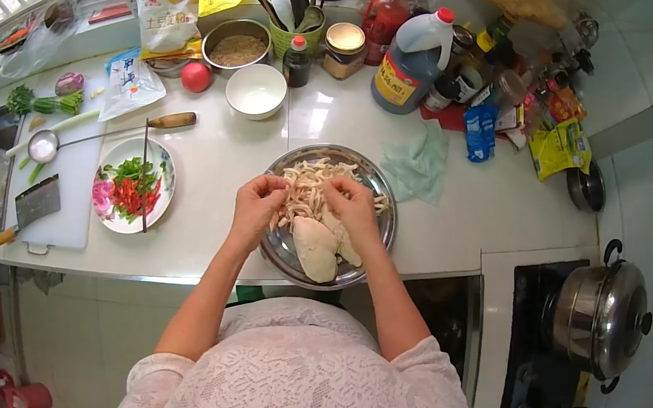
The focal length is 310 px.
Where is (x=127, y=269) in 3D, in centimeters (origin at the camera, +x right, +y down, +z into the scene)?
(-40.9, 13.0, 52.7)

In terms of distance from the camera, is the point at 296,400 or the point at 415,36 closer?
the point at 296,400

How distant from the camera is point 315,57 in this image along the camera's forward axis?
2.211 ft

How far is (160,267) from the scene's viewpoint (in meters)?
0.541

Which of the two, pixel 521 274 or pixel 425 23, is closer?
pixel 425 23

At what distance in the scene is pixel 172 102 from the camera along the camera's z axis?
2.011 ft

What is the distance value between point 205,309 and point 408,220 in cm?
45.5

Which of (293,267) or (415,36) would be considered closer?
(415,36)

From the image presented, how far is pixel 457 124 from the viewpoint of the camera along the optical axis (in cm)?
70.2

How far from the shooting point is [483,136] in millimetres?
678

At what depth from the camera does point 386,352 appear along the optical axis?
15.94 inches

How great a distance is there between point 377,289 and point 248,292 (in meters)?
1.002

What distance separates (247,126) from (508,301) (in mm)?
754

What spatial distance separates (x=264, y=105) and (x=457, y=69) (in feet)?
1.533

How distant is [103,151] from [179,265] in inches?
13.52

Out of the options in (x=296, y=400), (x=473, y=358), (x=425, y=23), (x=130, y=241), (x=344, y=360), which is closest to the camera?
(x=296, y=400)

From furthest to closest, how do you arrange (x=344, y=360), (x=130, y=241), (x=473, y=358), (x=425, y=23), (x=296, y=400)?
(x=473, y=358)
(x=130, y=241)
(x=425, y=23)
(x=344, y=360)
(x=296, y=400)

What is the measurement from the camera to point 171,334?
1.100 ft

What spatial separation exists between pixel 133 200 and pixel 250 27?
0.505m

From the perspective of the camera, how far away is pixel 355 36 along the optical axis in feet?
1.978

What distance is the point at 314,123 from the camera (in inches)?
25.97

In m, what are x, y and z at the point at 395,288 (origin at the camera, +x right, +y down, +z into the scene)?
(0.099, 0.118, 0.417)

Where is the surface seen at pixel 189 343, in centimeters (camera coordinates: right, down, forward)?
(-17.5, 17.9, 33.7)
